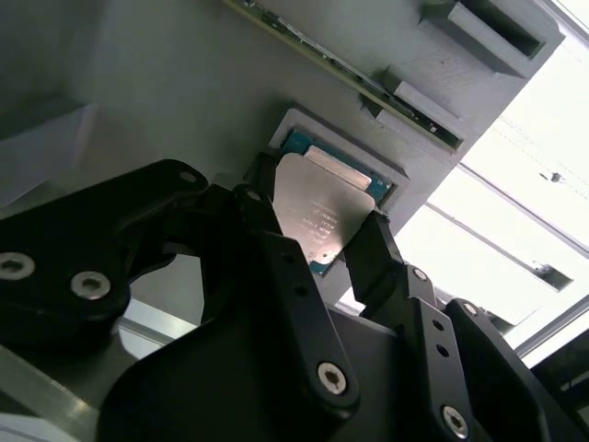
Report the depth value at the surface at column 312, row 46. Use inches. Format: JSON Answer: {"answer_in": 5.2}
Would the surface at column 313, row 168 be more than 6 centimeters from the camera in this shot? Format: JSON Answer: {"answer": true}
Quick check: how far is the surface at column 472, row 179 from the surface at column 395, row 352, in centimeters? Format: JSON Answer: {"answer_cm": 11.2}
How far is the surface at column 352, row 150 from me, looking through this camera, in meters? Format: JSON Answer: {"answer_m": 0.143}
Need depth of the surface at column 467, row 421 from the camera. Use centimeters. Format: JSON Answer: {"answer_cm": 6.7}
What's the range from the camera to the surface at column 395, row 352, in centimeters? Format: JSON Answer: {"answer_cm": 8.6}
